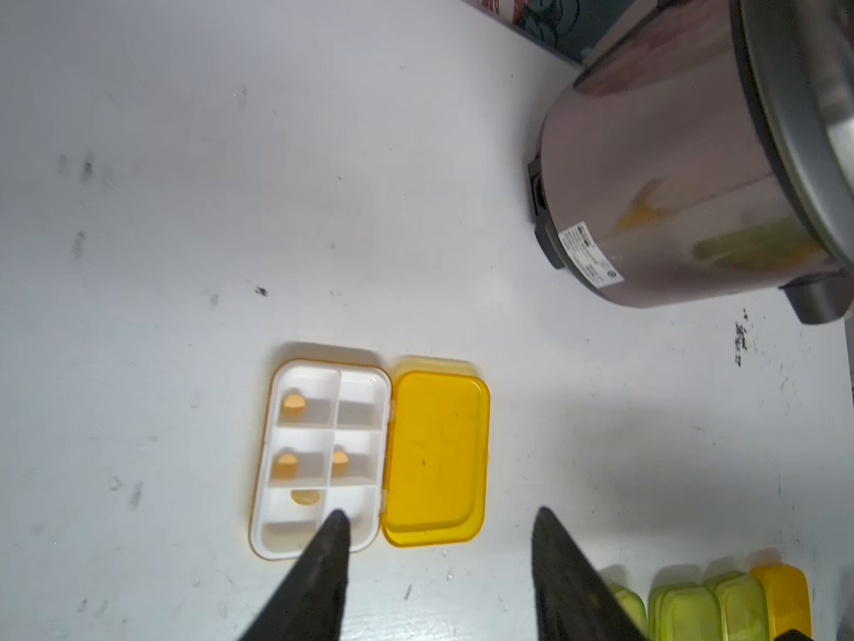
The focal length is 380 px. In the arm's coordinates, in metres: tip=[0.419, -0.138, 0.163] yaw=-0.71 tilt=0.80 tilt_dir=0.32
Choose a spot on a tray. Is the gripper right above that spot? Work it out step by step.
Tray: pixel (323, 461)
Where the gripper would land: (325, 451)
Gap right in the picture ~ 0.000 m
Gap up in the picture ~ -0.006 m
Picture right, in the arm's axes = (cos(yaw), sin(yaw)) = (cos(-0.71), sin(-0.71)) = (0.758, -0.652)
Picture up, in the arm's axes = (-sin(yaw), cos(yaw)) = (0.652, 0.758)
Move = gap right * picture right + gap up * picture up = 0.000 * (0.758, -0.652) + (-0.006) * (0.652, 0.758) = (-0.004, -0.005) m
Target = tip + move = (0.419, -0.138) + (-0.004, -0.005) = (0.415, -0.143) m
Length of the move = sqrt((-0.004)**2 + (-0.005)**2) = 0.006 m
Lined up (within 0.02 m)? 0.006 < 0.02, so yes
